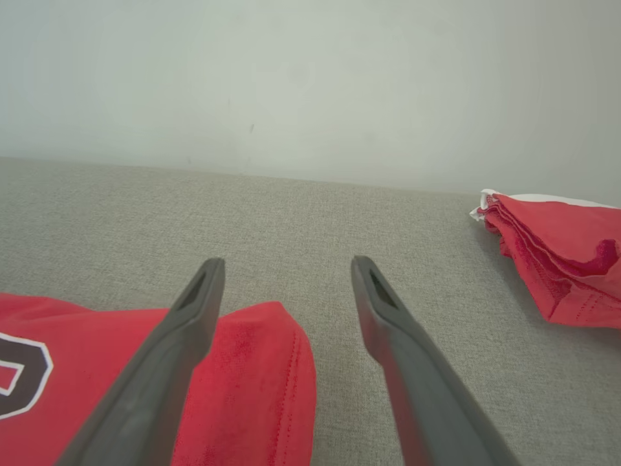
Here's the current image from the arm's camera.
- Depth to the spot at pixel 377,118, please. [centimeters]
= 46.6
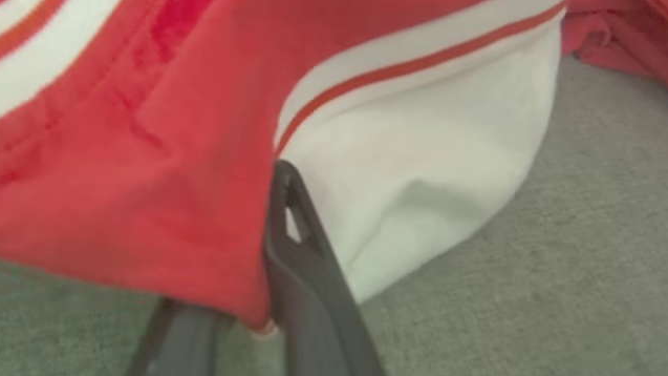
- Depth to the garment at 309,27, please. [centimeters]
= 10.5
